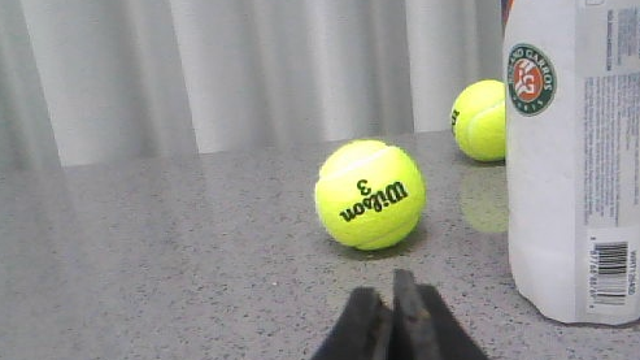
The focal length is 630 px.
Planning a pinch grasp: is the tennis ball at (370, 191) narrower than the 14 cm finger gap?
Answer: yes
